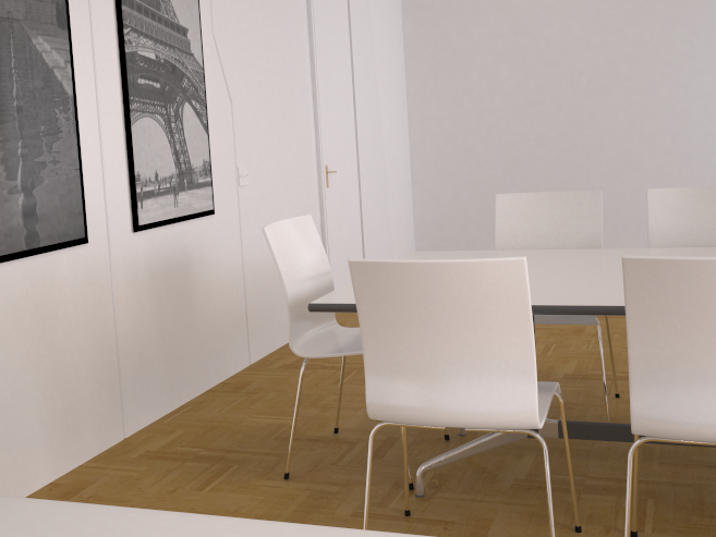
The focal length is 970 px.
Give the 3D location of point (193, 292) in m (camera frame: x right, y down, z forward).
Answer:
(-0.82, 0.12, 4.77)

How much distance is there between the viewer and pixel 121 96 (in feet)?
13.6

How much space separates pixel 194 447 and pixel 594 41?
587 centimetres

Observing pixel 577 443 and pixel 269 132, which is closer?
pixel 577 443

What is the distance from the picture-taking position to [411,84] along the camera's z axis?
9018 mm

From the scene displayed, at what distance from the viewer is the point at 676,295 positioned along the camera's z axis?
93.3 inches

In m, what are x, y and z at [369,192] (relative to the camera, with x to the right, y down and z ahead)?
(0.10, -0.63, 7.97)

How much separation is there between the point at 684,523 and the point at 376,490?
1.01 metres

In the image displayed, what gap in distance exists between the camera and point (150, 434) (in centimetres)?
423

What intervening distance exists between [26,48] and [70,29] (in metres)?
0.31

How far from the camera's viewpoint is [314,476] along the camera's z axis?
364 centimetres

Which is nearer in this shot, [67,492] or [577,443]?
[67,492]

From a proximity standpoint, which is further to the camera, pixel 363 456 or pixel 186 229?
pixel 186 229

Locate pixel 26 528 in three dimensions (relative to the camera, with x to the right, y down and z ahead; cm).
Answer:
(-37, 29, 108)

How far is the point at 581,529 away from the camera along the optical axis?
307 cm

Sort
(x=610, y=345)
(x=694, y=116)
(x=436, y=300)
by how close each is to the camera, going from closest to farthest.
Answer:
(x=436, y=300), (x=610, y=345), (x=694, y=116)

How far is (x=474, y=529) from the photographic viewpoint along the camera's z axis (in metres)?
3.12

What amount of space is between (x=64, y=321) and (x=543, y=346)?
277 cm

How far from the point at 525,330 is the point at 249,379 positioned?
9.03 feet

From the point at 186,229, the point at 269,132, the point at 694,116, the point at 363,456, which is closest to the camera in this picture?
the point at 363,456

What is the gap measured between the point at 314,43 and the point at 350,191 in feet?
4.10

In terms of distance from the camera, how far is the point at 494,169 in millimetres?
8907

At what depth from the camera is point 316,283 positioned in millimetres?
3865
